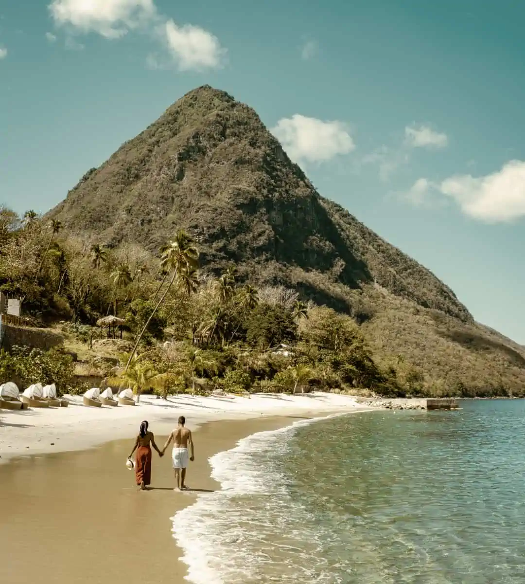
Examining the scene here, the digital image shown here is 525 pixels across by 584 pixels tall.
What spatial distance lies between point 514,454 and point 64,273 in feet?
179

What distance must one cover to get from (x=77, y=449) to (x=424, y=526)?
36.4 feet

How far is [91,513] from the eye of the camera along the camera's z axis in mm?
10078

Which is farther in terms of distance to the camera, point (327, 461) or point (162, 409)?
point (162, 409)

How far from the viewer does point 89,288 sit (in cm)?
6838

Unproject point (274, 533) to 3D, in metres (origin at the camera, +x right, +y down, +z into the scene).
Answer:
(0.22, 4.37, 10.13)

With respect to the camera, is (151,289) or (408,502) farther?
(151,289)

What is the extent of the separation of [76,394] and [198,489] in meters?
22.3

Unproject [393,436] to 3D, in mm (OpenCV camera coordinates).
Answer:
(7588, 8318, 32312)

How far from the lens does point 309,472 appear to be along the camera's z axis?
17.4m

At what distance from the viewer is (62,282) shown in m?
68.1

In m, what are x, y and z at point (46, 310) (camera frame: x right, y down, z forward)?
(-24.26, 2.05, 63.00)

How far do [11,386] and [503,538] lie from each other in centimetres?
2018

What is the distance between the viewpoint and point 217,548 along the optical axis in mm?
9016

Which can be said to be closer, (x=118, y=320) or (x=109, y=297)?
(x=118, y=320)

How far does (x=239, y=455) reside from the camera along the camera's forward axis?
20.2m

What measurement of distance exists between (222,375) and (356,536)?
5013cm

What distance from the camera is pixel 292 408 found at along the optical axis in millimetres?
55594

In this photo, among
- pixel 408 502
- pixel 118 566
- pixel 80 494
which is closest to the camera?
pixel 118 566

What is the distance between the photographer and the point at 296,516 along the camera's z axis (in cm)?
1162

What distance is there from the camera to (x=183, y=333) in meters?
70.8

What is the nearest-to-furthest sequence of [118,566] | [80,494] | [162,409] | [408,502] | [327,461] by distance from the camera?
[118,566], [80,494], [408,502], [327,461], [162,409]

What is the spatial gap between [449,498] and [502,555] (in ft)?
16.5
